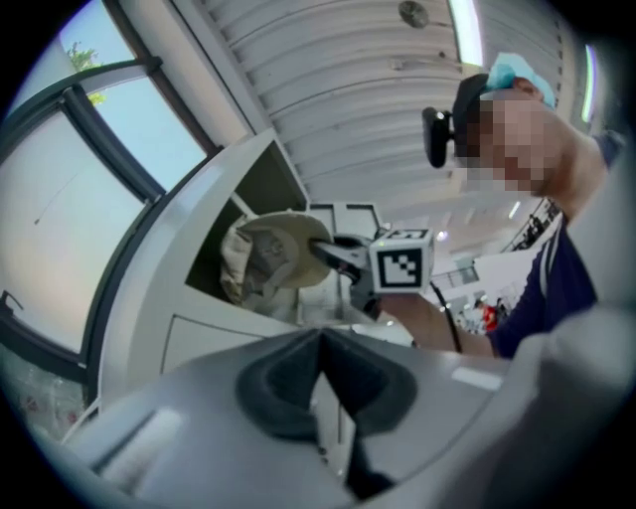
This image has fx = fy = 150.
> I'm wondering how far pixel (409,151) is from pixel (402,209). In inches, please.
Approx. 25.0 in.
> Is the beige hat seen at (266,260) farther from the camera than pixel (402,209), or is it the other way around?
Pixel (402,209).
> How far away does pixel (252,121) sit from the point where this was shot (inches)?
Approx. 33.9 in.
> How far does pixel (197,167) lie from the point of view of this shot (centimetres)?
Approx. 74.7 cm.
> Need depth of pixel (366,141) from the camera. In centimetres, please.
Approx. 118.7 cm.
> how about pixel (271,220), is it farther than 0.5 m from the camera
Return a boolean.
False
